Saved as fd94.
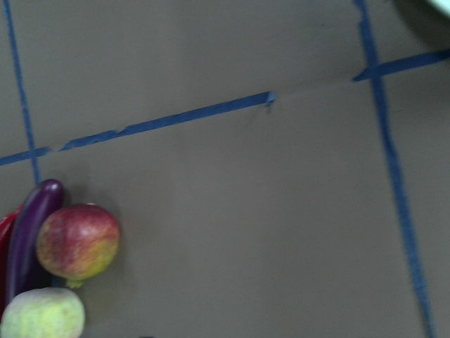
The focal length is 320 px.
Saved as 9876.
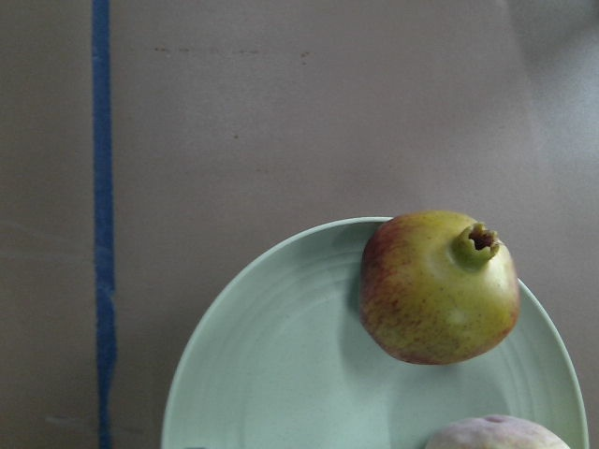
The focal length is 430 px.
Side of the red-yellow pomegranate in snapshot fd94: left.
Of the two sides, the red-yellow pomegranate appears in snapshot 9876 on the right.
